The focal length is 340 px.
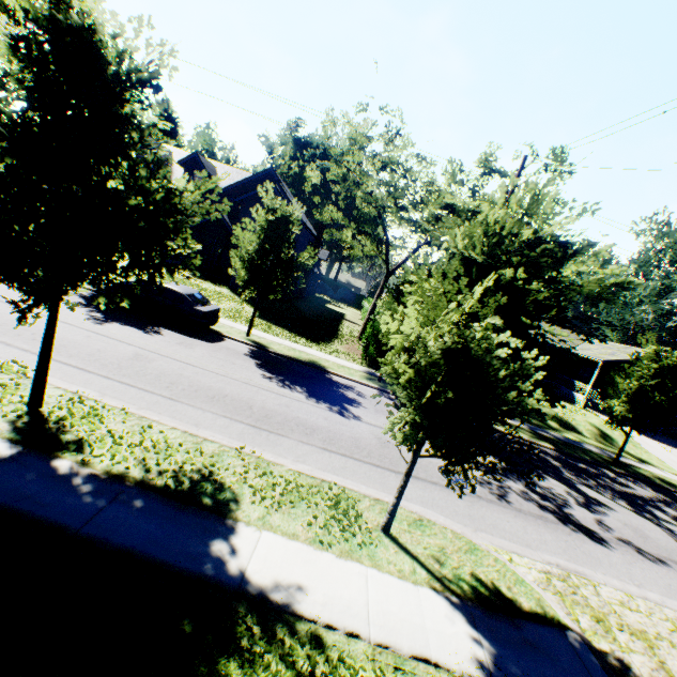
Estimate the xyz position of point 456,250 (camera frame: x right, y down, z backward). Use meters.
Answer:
(1.82, -1.36, -5.30)

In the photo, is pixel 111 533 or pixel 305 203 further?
pixel 305 203

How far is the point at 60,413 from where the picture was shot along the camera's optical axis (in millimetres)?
6624

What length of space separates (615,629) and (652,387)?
1360 centimetres

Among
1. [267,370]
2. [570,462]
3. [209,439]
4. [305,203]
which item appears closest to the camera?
[209,439]

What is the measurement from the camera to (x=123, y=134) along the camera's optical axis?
5085 mm

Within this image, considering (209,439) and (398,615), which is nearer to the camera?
(398,615)

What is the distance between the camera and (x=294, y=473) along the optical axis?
23.6 ft

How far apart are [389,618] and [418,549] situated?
1718mm

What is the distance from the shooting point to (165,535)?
190 inches

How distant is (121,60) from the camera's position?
5499 mm

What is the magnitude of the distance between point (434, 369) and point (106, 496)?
5.27 m

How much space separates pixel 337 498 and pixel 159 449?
11.7ft

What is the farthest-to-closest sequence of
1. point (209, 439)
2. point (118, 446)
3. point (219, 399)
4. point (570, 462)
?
point (570, 462) → point (219, 399) → point (209, 439) → point (118, 446)

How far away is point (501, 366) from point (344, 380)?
12184mm

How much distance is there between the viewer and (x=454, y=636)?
4771 millimetres

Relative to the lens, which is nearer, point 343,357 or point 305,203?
point 343,357

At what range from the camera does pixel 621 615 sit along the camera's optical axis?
6432 millimetres

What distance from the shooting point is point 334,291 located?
66.8m

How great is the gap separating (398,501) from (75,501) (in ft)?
16.6

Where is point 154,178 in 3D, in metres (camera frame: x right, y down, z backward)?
(-3.70, -3.23, -6.87)

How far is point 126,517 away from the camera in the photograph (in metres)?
4.90

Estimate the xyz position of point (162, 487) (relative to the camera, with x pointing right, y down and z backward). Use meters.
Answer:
(-2.91, 2.45, -5.66)
